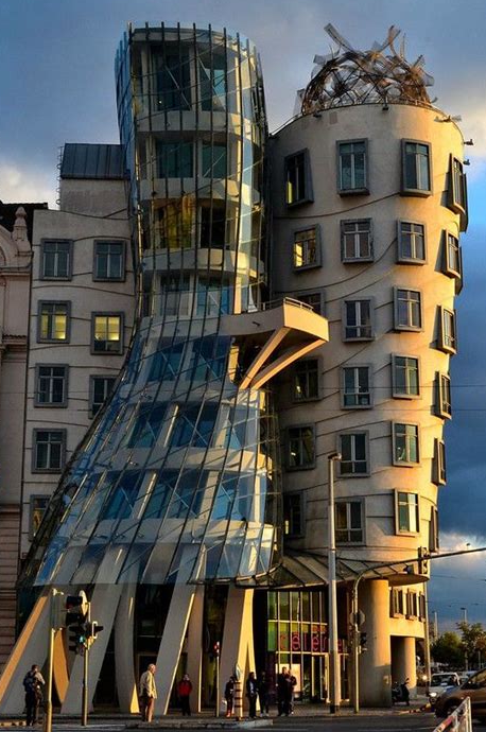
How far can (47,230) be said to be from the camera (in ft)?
197

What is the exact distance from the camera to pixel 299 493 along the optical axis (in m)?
56.5

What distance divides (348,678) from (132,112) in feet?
88.8

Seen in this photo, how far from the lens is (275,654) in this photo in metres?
54.4

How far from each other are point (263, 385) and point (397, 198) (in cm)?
1086

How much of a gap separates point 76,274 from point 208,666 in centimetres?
1934

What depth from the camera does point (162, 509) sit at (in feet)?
159

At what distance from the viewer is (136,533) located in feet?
157

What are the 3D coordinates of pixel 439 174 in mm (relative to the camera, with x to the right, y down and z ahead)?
(9109, -8864, 58895)

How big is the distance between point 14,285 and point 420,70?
22.2m

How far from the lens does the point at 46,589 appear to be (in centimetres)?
4801

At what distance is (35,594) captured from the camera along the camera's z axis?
51917 millimetres

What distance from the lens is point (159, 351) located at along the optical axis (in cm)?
5403

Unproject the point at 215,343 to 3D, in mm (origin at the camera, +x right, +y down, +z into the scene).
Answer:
(-1146, -966, 53907)

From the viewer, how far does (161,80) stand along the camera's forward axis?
56810 mm

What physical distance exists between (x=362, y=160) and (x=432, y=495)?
1558cm

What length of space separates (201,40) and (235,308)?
1206 centimetres

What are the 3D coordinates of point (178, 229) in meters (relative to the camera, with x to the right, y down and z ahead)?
(-2.82, -6.00, 56.00)
